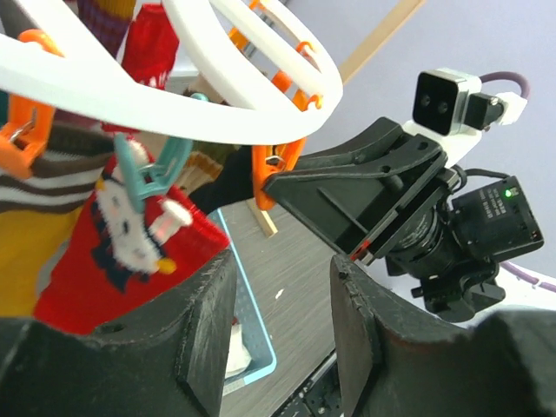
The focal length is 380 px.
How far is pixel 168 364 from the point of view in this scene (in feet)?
0.223

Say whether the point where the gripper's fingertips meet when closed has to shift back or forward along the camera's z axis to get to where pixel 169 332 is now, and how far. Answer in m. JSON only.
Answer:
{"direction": "back", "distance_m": 0.079}

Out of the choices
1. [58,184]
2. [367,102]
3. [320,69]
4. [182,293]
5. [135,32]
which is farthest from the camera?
[367,102]

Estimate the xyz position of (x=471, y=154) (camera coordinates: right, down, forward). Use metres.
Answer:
(0.379, -0.106, 0.722)

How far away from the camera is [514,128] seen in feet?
2.191

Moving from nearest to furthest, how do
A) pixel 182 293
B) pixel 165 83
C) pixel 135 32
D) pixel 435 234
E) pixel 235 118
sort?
1. pixel 182 293
2. pixel 235 118
3. pixel 435 234
4. pixel 135 32
5. pixel 165 83

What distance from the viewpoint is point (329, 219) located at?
0.247 metres

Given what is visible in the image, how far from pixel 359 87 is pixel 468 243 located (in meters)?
0.610

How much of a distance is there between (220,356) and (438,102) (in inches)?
9.53

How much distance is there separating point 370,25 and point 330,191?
677 millimetres

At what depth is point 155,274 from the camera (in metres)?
0.213

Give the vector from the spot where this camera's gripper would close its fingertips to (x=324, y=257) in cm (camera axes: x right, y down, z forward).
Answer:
(10.7, 9.5, 72.1)

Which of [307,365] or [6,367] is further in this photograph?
[307,365]

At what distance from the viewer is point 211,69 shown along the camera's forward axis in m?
0.181

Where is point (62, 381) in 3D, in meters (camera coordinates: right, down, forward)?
(-0.024, 0.020, 0.042)

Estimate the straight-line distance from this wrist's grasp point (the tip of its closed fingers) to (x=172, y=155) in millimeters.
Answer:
70

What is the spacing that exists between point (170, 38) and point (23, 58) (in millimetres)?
326

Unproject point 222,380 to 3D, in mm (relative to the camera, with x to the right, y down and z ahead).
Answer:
(-18, 56, 123)

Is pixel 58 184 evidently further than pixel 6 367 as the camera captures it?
Yes

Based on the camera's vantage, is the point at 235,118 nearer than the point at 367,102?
Yes

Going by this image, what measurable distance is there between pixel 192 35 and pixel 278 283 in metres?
0.619

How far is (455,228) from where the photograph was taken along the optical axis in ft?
1.012

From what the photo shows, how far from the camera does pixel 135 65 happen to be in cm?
41.0

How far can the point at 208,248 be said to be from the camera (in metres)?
0.200

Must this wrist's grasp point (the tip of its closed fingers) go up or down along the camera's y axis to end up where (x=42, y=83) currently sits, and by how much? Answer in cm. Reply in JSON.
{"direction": "up", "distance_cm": 5.7}

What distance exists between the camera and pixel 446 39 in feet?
2.296
